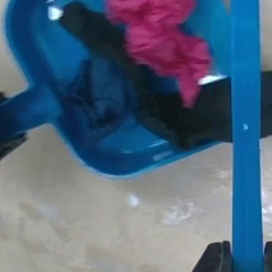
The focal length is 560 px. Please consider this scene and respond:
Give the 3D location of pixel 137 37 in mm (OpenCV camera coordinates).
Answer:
(2, -50, 295)

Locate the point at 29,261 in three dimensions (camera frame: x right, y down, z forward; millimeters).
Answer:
(-72, 87, 402)

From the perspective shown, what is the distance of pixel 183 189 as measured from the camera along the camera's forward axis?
14.05 inches

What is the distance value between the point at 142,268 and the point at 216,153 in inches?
3.79

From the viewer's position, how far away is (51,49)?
1.092 feet

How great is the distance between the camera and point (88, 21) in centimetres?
29.6

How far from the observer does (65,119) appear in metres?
0.327

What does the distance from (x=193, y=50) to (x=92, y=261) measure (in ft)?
0.550

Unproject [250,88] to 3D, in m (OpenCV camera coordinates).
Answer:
(0.025, -0.010, 0.119)

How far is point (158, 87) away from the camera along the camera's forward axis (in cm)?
32.0

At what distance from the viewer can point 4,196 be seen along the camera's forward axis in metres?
0.399

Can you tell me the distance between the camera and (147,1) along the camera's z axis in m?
0.296

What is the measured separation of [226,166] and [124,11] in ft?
0.370

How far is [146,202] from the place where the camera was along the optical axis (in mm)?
367

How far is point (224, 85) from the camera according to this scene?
307mm
